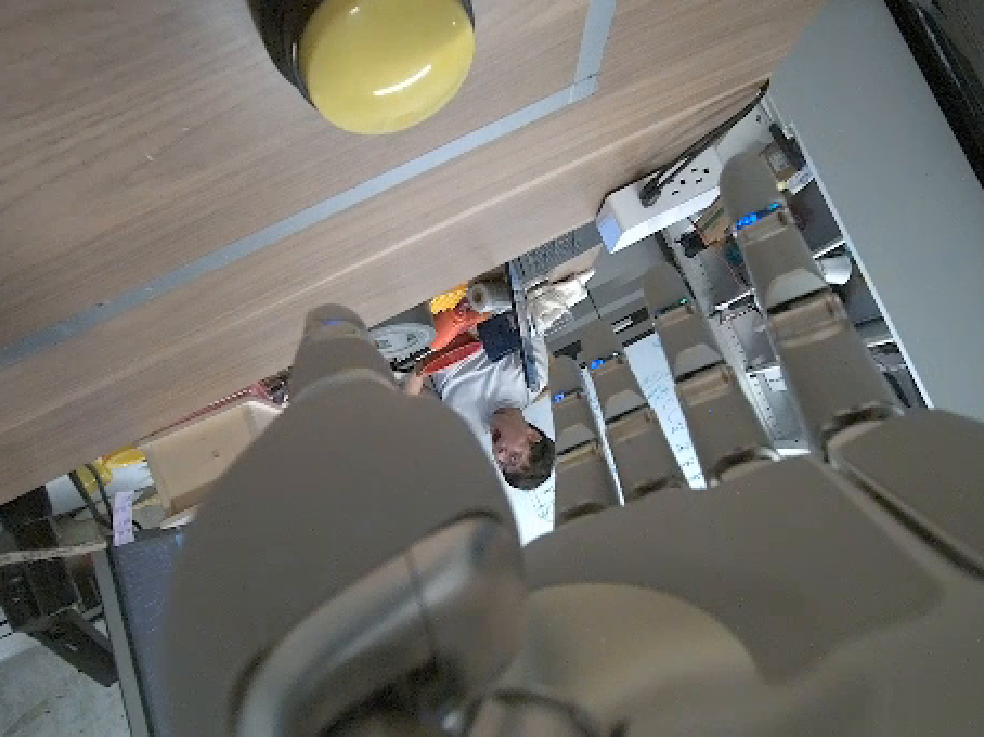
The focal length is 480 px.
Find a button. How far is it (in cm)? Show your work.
Location: (365, 37)
Edges: (265, 46), (473, 46)
Size in the image = 473 - 265 = 208 px
Physical size ≈ 8.0 cm
Depth = focal length · physical size / size in the image = 480 · 8.0 / 208 = 18.5 cm
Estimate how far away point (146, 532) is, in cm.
86.4
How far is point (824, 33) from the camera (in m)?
1.420
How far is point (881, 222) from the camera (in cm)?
139.9
